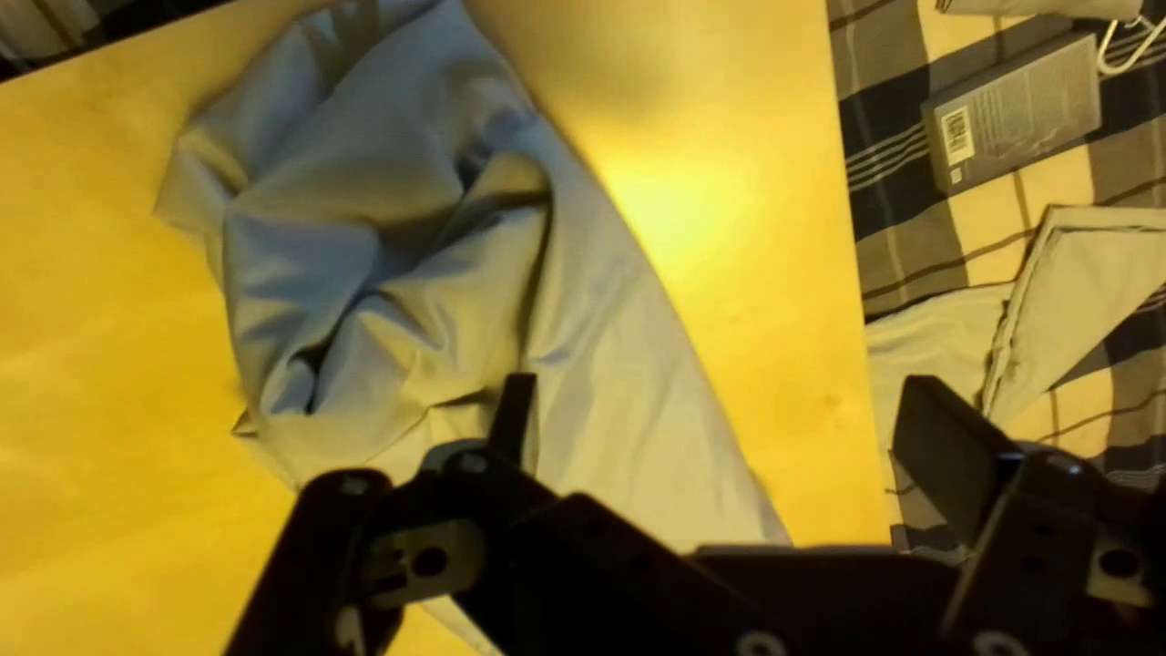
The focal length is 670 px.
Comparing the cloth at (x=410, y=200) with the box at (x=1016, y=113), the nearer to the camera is the cloth.
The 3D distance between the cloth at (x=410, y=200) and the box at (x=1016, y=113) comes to 0.712 m.
